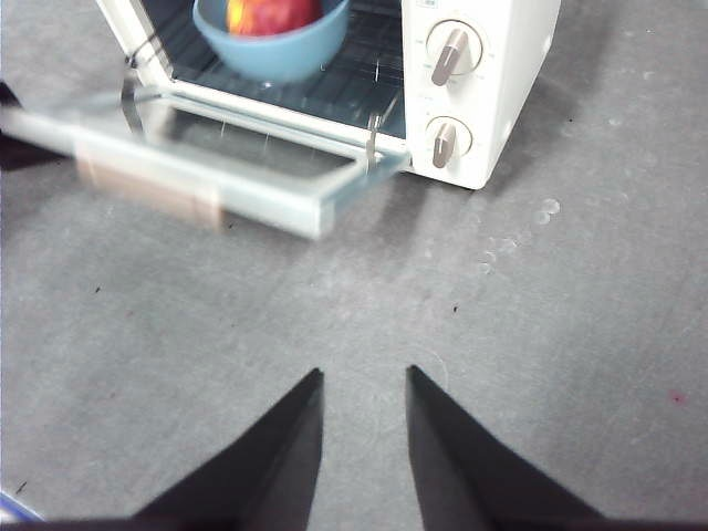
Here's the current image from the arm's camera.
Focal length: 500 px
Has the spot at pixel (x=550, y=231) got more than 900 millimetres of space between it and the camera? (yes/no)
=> no
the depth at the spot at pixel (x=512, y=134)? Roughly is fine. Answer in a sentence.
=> Along the camera's viewing axis, the spot at pixel (x=512, y=134) is 48 centimetres out.
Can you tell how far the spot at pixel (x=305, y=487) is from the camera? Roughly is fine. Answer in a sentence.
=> The spot at pixel (x=305, y=487) sits 10 centimetres from the camera.
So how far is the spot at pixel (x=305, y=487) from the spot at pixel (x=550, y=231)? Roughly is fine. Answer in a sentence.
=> The actual distance between the spot at pixel (x=305, y=487) and the spot at pixel (x=550, y=231) is close to 37 centimetres.
